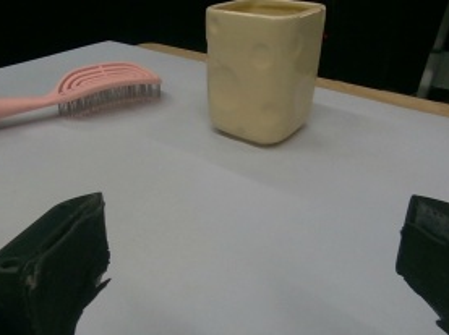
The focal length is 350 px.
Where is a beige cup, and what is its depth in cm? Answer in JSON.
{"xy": [263, 33], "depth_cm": 26.3}
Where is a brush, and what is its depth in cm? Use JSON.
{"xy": [101, 84], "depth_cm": 36.9}
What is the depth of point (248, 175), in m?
0.286
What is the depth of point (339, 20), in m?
1.729
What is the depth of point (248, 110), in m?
0.303
